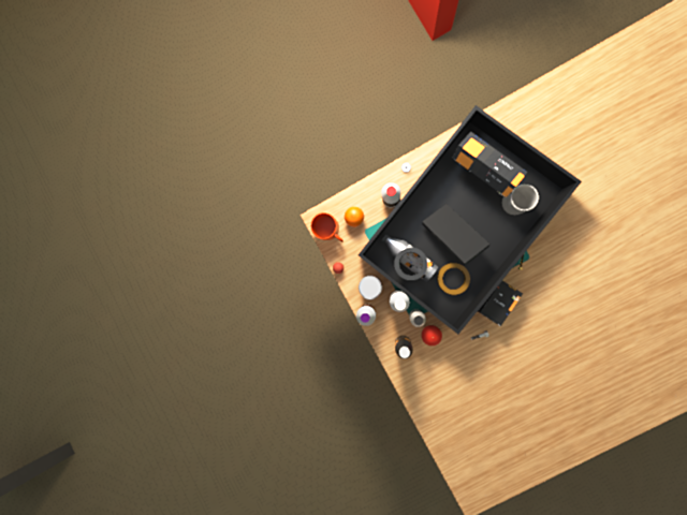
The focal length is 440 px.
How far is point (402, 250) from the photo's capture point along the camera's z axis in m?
1.389

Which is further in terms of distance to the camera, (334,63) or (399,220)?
(334,63)

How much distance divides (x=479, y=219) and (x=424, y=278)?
27.7 centimetres

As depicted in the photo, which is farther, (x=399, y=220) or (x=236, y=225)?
(x=236, y=225)

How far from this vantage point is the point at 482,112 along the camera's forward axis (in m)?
1.370

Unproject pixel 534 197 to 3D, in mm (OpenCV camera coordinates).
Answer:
(603, -188, 1385)

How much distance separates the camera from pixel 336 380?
2.136 metres

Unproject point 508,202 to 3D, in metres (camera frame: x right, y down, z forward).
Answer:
(0.526, -0.176, 1.396)

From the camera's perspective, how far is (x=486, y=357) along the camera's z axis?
1.463 meters

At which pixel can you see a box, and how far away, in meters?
[488,164], 1.321 meters

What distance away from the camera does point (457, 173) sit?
4.882ft

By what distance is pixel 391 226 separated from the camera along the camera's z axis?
150.7cm

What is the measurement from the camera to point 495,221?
1.470m

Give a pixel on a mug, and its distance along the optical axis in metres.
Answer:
[325, 226], 1.530 metres

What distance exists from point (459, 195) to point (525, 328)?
494 mm

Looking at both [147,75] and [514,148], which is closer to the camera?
[514,148]

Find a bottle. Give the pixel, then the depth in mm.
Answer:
(409, 258), 1433 mm

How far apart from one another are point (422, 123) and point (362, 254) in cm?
102.0

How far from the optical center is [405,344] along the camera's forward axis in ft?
4.444

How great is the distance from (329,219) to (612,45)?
110.2 cm
